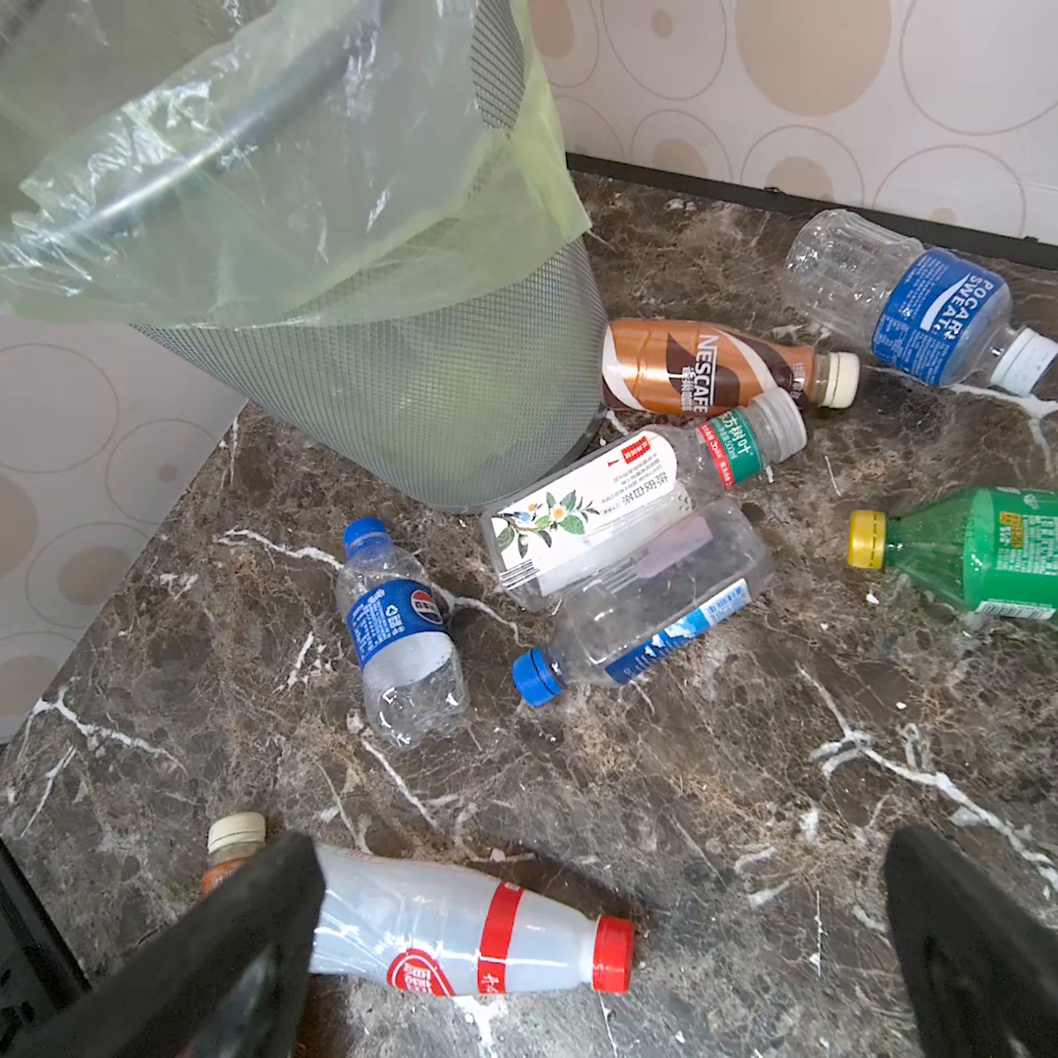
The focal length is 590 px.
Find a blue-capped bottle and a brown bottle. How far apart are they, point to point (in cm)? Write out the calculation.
Blue-capped bottle: at (388, 600), depth ≈ 37.8 cm
Brown bottle: at (676, 365), depth ≈ 37.5 cm
Gap across the image ≈ 23.1 cm
Depth gap = 37.8 - 37.5 = 0.3 cm
Distance = √(gap across the image² + depth gap²) = √(23.1² + 0.3²) = 23.1 cm
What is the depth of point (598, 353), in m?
0.395
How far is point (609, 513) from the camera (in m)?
0.348
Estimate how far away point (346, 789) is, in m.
0.401
